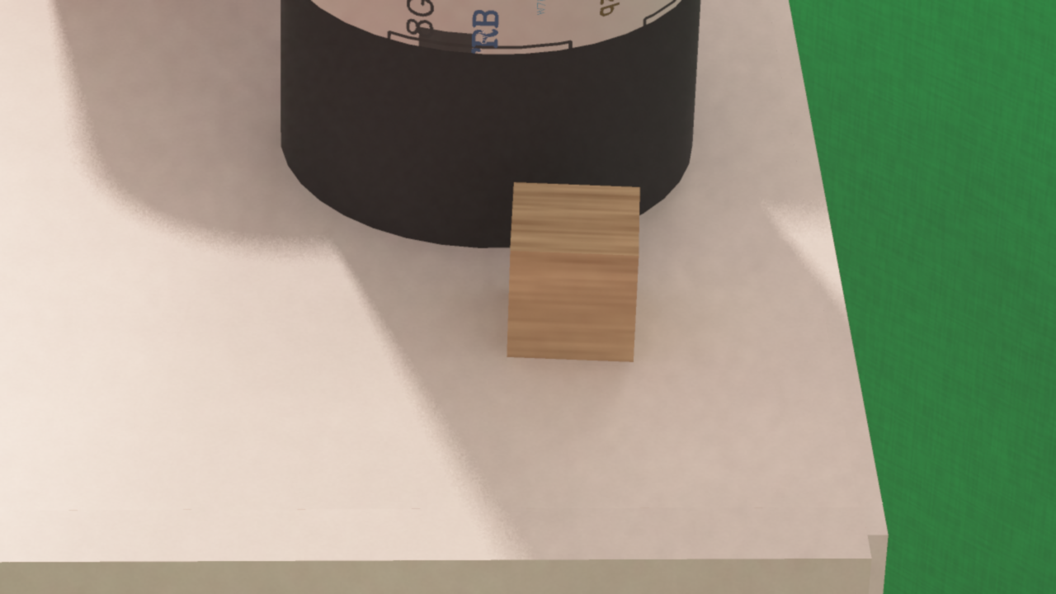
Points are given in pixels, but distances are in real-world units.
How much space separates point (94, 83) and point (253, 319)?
8.5cm

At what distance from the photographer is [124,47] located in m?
0.88

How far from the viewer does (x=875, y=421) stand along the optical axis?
1.51 metres

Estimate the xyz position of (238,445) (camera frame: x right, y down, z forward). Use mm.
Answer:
(-48, 25, 768)

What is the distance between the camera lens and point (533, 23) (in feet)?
2.61

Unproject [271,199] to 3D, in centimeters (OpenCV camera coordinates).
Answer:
(-4.6, -1.8, 83.3)

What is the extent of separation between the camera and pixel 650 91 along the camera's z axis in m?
0.82

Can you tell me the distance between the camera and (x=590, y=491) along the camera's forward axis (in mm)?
761

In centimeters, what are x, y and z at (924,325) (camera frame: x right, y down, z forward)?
(12.7, 0.9, 147.7)

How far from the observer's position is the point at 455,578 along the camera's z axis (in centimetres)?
74.5

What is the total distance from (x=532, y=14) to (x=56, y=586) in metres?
0.13

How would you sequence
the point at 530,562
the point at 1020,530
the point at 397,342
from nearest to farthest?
the point at 530,562 < the point at 397,342 < the point at 1020,530

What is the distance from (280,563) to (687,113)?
0.458 ft

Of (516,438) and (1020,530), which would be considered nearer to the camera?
(516,438)

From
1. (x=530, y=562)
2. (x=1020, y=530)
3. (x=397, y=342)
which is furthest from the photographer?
(x=1020, y=530)

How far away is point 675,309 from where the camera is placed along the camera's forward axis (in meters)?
0.81

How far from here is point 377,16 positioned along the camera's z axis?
0.80 m

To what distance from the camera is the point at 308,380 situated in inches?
30.90

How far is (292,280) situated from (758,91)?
0.11 m

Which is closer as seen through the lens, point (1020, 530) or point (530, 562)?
point (530, 562)

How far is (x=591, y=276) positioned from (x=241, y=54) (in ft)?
0.39

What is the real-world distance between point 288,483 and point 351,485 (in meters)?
0.01
